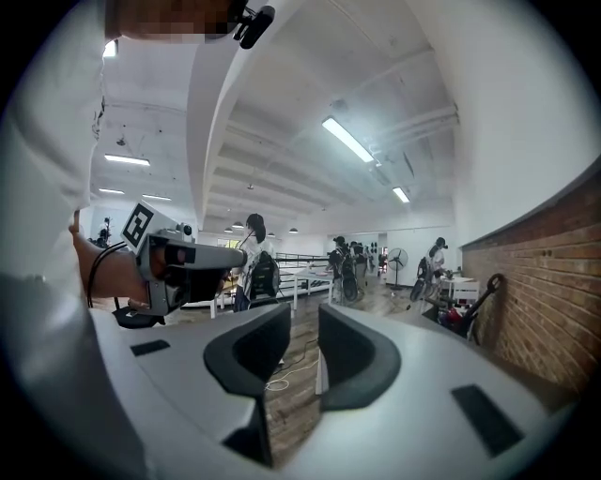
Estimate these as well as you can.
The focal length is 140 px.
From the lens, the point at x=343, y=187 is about 4.78 metres away.
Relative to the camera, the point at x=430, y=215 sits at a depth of 3.93 metres.
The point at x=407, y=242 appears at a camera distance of 4.51 metres.
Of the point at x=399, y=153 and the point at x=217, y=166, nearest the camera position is the point at x=399, y=153.
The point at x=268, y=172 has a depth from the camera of 3.73 metres.
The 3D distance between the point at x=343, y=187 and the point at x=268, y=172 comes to 2.61 metres.
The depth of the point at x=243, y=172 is 4.14 metres.
